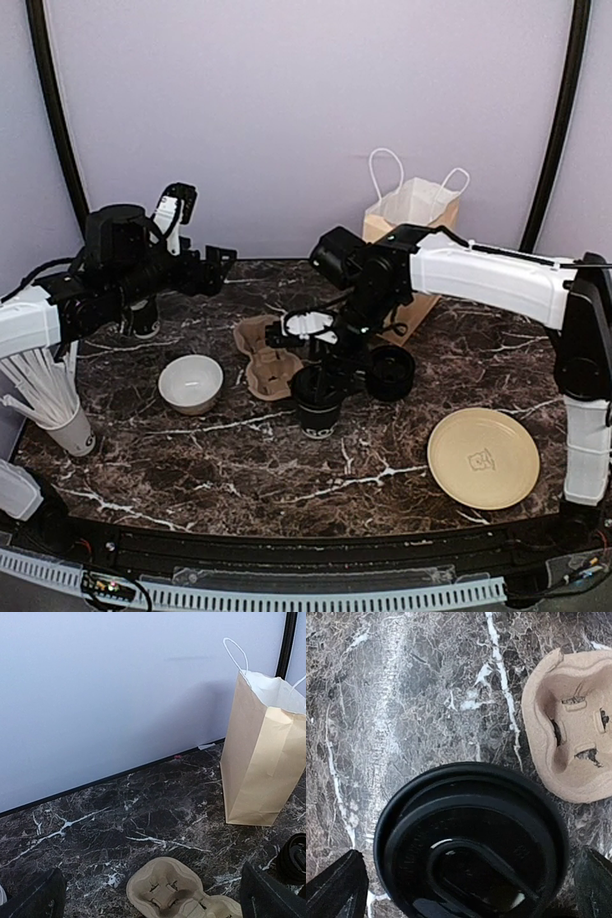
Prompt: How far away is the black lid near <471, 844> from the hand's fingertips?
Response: 0.5 in

